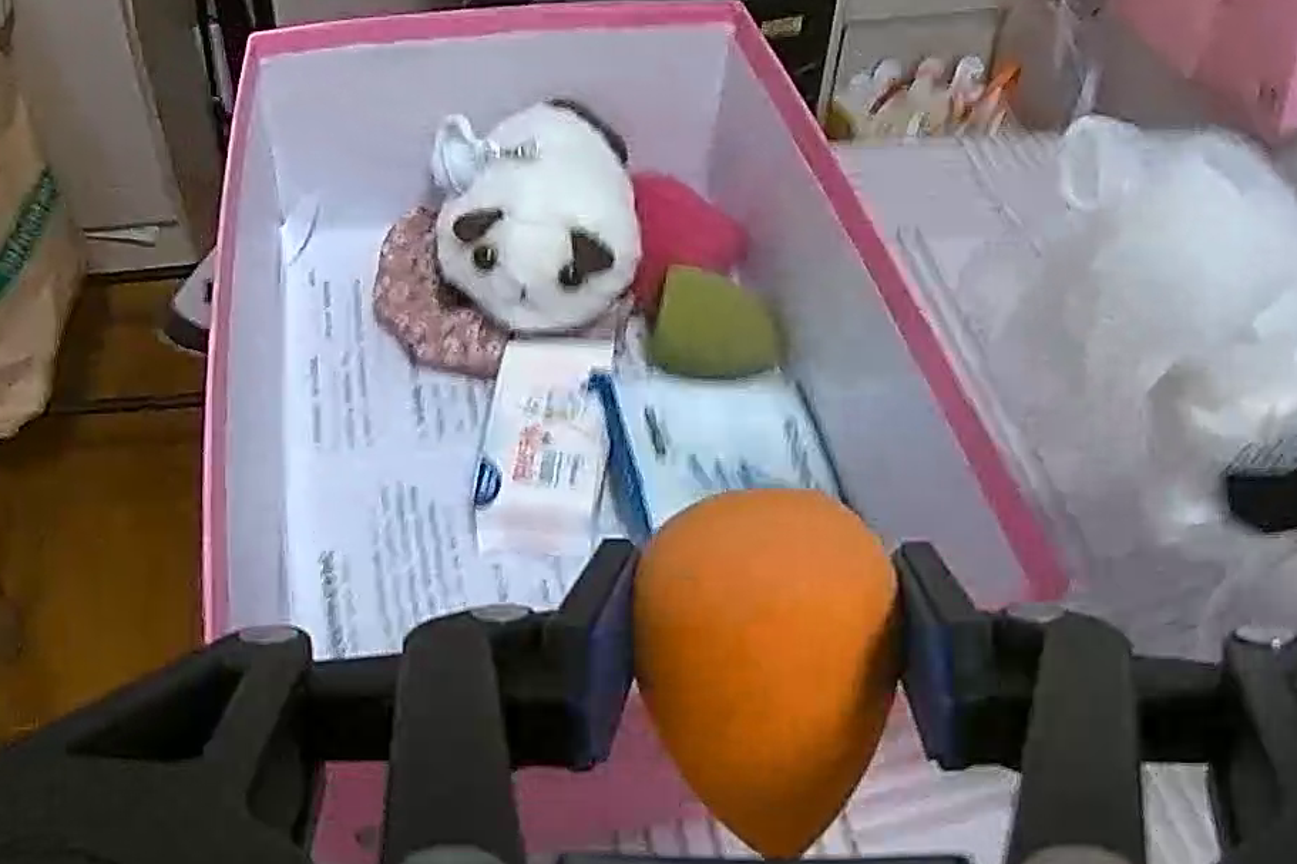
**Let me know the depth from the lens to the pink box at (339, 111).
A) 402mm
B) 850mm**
A

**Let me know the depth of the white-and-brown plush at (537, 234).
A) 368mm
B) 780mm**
A

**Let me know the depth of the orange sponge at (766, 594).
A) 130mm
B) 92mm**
A

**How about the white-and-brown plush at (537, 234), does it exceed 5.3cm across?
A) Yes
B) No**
A

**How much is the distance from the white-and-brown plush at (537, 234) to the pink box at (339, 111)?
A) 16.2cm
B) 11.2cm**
B

